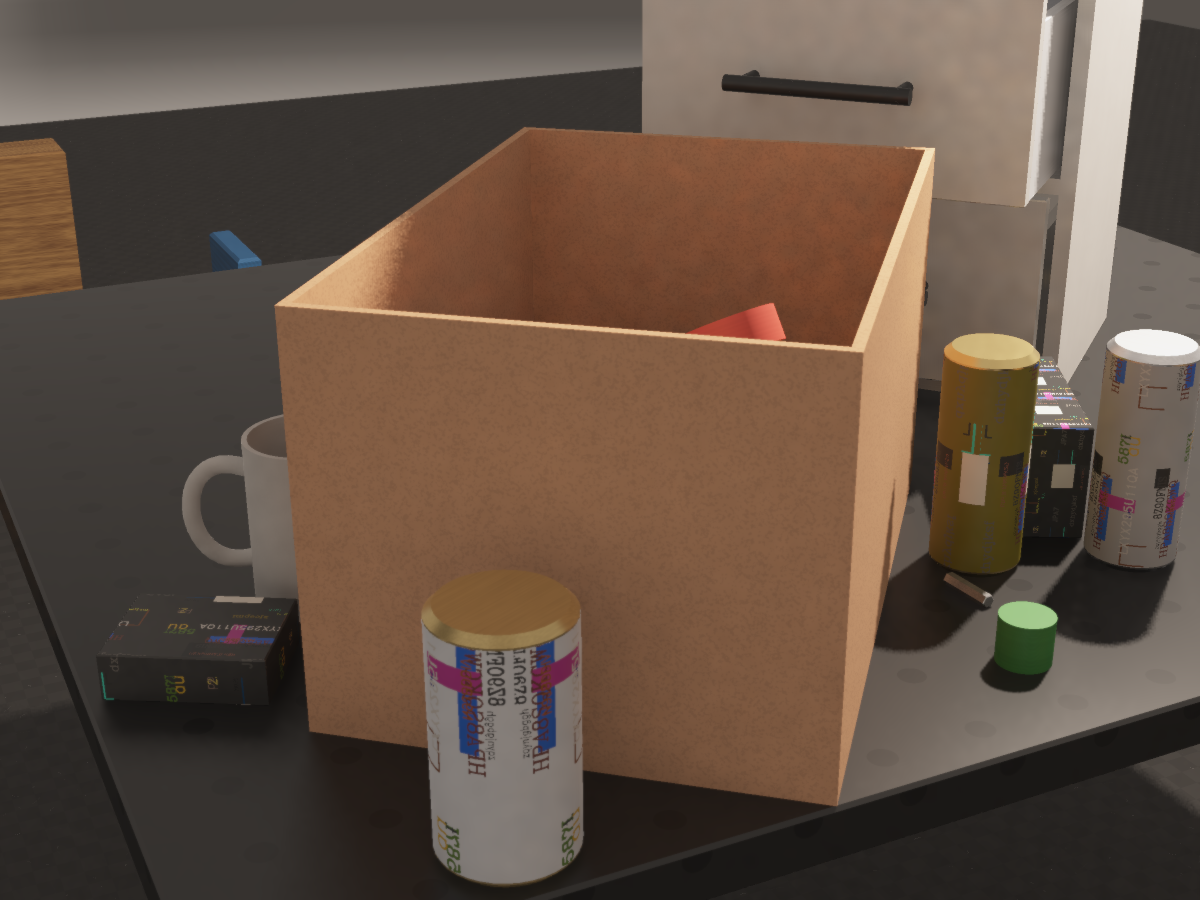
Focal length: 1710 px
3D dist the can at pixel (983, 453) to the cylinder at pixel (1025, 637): 12.2 centimetres
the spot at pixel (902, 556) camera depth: 101.8 centimetres
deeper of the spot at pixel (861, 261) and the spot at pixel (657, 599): the spot at pixel (861, 261)
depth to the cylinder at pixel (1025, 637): 88.2 centimetres
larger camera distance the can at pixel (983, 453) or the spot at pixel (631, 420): the can at pixel (983, 453)
